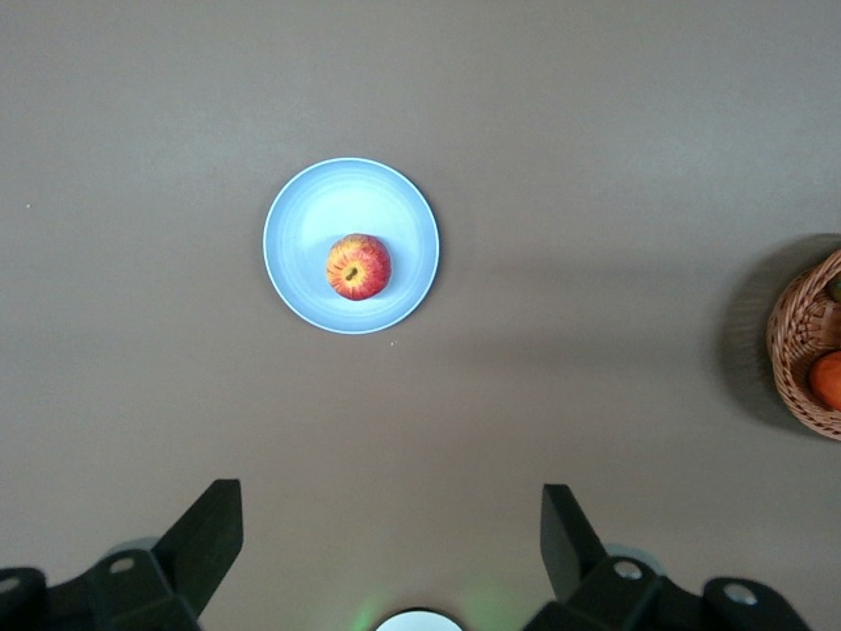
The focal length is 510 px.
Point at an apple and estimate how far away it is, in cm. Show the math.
Location: (358, 259)
Edge pixels: (358, 233), (358, 300)
Span in pixels = 300 - 233 = 67 px
True span ≈ 7.2 cm
Distance = focal length * true span / span in pixels = 510 * 7.2 / 67 = 54.8 cm
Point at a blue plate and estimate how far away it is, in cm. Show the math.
Location: (337, 197)
Edge pixels: (288, 183), (413, 308)
Span in pixels = sqrt((413 - 288)^2 + (308 - 183)^2) = 177 px
True span ≈ 19.9 cm
Distance = focal length * true span / span in pixels = 510 * 19.9 / 177 = 57.3 cm
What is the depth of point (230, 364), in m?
0.633
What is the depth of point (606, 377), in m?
0.638
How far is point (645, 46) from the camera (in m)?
0.554
